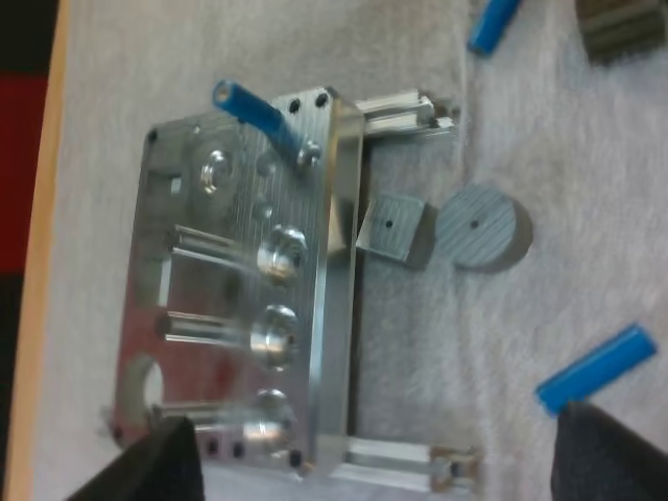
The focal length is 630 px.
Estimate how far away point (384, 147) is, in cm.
44.6
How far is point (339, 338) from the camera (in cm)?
39.8
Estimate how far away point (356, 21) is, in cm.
48.5
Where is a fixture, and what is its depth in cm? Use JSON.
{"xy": [241, 293], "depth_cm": 41.8}
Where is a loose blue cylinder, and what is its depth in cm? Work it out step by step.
Pixel: (605, 367)
Edge pixels: (543, 405), (648, 335)
Size in the image = sqrt((648 - 543)^2 + (405 - 335)^2) = 126 px
Real size: about 6.4 cm
Distance from the camera = focal length * real size / size in the image = 630 * 6.4 / 126 = 32.0 cm
